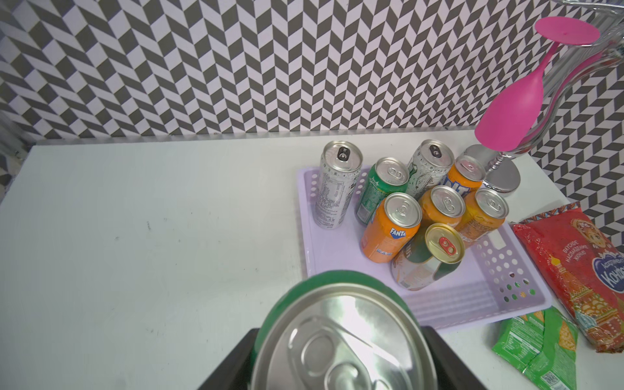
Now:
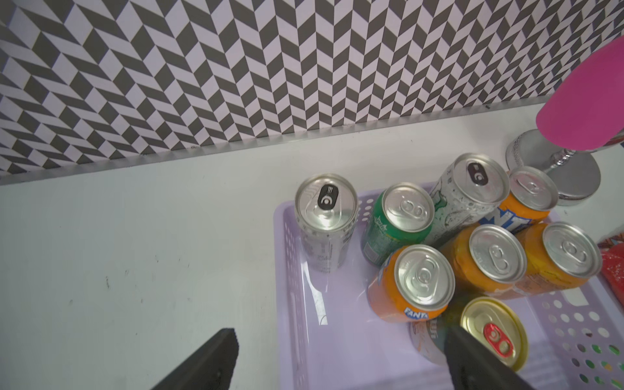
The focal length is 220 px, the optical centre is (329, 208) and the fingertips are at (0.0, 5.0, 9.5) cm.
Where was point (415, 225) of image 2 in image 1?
[397, 181]
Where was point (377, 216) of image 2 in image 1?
[372, 177]
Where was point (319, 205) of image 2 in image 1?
[338, 158]
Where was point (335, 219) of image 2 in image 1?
[348, 167]
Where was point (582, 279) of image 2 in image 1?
[499, 220]
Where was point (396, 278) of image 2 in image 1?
[385, 210]
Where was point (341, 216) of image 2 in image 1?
[351, 166]
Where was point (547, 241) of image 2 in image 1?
[478, 198]
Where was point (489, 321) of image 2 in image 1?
[442, 236]
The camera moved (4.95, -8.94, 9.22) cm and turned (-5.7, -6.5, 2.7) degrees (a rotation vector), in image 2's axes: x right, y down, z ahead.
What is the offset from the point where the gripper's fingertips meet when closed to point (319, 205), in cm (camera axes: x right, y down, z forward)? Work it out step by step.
Match in image 1: (338, 158)
Lens distortion: small
With the camera's turn undone = (338, 158) rotated by (5.7, 6.5, -2.7) degrees = (361, 133)
Parallax in y = 133 − 205 = -72 px
Pixels from centre = 133 − 208 = -75 px
Depth = (focal length × move down − pixels from centre × move ahead) ÷ parallax = (220 × (-8.94) − (-75) × 9.22) ÷ (-72) = (-1966.8 − (-691.5)) ÷ (-72) = -1275.3 ÷ (-72) = 17.7 cm
Right of the camera = (x − centre x) × depth ÷ focal length = (319 − 329) × 17.7 ÷ 220 = -0.8 cm
Down from the camera = (y − centre y) × depth ÷ focal length = (205 − 208) × 17.7 ÷ 220 = -0.2 cm
From the fingertips = (right, down, depth) − fingertips = (-0.8, -0.2, 17.7) − (0.0, 5.0, 9.5) = (-0.8, -5.2, 8.2) cm
If I closed now, would that point be between the fingertips? no
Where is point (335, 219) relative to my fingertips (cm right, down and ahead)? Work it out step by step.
Match in image 1: (348, 167)
Lens distortion: small
With the camera's turn undone = (348, 167) rotated by (5.7, 6.5, -2.7) degrees = (372, 141)
Parallax in y = 141 − 219 = -78 px
Pixels from centre = 141 − 208 = -67 px
Depth = (focal length × move down − pixels from centre × move ahead) ÷ parallax = (220 × (-8.94) − (-67) × 9.22) ÷ (-78) = (-1966.8 − (-617.74)) ÷ (-78) = -1349.06 ÷ (-78) = 17.3 cm
Right of the camera = (x − centre x) × depth ÷ focal length = (335 − 329) × 17.3 ÷ 220 = 0.5 cm
Down from the camera = (y − centre y) × depth ÷ focal length = (219 − 208) × 17.3 ÷ 220 = 0.9 cm
From the fingertips = (right, down, depth) − fingertips = (0.5, 0.9, 17.3) − (0.0, 5.0, 9.5) = (0.5, -4.1, 7.8) cm
If I closed now, would that point be between the fingertips? no
